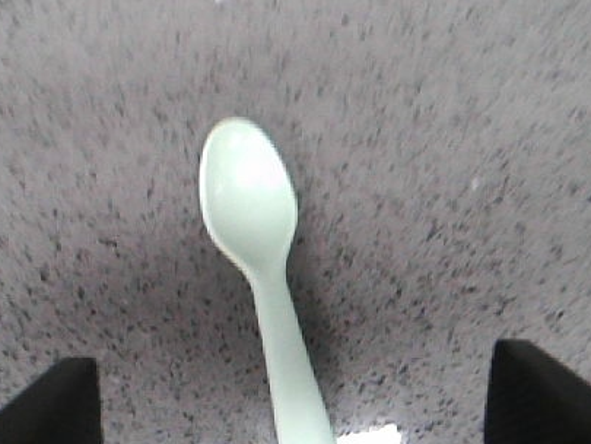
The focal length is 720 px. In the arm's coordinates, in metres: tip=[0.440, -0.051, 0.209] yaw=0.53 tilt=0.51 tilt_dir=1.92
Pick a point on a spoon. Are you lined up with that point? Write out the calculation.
Spoon: at (245, 190)
Spot straight below the gripper: (242, 347)
Offset right in the image: about 0.000 m
Offset up in the image: about 0.056 m
Image right, in the arm's axes = (cos(yaw), sin(yaw)) = (cos(0.53), sin(0.53)) = (0.863, 0.506)
Image up, in the arm's axes = (-sin(yaw), cos(yaw)) = (-0.506, 0.863)
Move = offset right * image right + offset up * image up = 0.000 * (0.863, 0.506) + 0.056 * (-0.506, 0.863) = (-0.028, 0.048) m
New position = tip + move = (0.440, -0.051) + (-0.028, 0.048) = (0.412, -0.003) m
Distance to move = sqrt((-0.028)^2 + 0.048^2) = 0.056 m
Lined up (within 0.02 m)? 0.056 >= 0.02, so no
